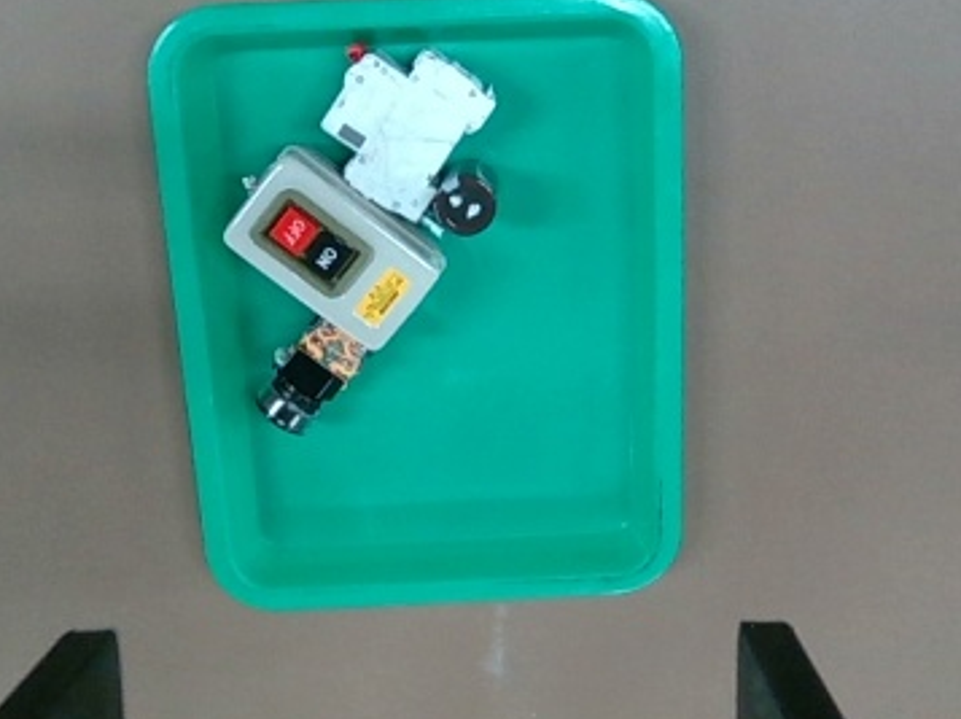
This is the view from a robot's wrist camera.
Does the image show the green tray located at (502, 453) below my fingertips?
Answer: no
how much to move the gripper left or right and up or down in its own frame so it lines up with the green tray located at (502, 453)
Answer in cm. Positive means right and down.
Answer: [1.0, 9.1]
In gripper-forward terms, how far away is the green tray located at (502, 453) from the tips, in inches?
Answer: 16.8
